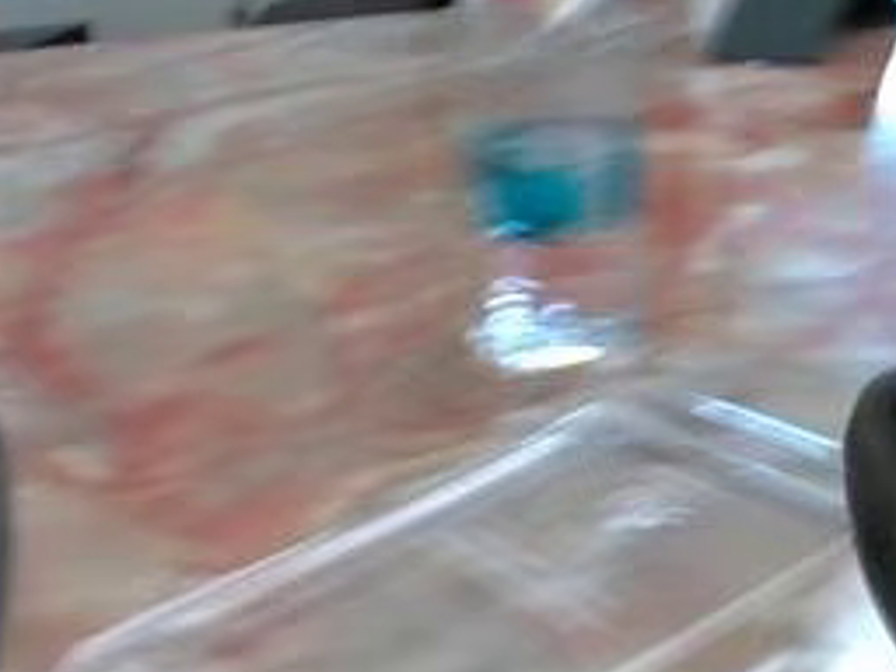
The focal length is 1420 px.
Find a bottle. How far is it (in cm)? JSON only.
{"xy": [558, 180], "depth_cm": 39.0}
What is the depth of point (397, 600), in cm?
32.4
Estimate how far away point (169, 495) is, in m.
0.39
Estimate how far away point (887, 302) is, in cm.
43.7
